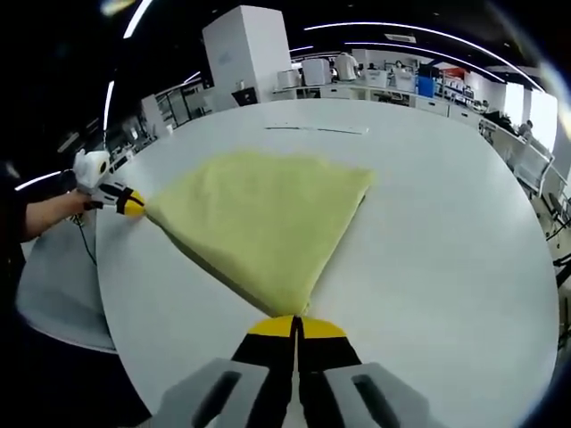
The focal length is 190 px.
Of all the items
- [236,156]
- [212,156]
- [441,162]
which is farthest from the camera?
[212,156]

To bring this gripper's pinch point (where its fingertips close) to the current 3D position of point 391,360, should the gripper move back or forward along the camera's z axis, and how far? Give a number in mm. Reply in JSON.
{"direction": "back", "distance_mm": 37}

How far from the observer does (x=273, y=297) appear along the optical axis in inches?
5.51

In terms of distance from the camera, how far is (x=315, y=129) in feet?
1.384

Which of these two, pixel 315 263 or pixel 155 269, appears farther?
pixel 155 269

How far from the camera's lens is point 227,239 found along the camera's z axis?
0.631 ft

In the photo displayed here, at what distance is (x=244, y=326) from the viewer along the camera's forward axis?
0.125 metres

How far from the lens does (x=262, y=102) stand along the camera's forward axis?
2.278 metres

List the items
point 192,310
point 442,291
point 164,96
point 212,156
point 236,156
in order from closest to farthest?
1. point 442,291
2. point 192,310
3. point 236,156
4. point 212,156
5. point 164,96

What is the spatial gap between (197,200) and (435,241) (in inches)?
12.44

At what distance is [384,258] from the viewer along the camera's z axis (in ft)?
0.489

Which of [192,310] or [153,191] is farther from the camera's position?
[153,191]

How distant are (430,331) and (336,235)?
0.120 metres

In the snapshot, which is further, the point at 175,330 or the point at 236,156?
the point at 236,156

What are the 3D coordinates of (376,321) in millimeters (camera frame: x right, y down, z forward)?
(59, 66, 113)

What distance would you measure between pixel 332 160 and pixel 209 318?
0.901 feet

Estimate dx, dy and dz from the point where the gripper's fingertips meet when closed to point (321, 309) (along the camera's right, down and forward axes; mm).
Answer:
(9, 4, 0)

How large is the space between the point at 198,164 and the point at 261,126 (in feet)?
0.859

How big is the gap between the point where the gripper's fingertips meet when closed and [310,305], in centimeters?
0.5

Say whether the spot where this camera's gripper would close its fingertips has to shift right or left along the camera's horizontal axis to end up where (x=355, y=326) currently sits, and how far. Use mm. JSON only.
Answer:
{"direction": "right", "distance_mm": 32}

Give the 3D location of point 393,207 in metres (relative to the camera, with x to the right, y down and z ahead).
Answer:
(0.112, -0.024, 0.191)

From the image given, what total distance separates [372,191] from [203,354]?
0.245 meters

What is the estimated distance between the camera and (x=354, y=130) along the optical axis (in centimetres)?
38.7

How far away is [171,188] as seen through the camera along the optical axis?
31.7cm

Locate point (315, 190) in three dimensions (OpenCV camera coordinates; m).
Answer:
(0.026, -0.047, 0.224)

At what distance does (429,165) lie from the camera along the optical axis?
24.9cm
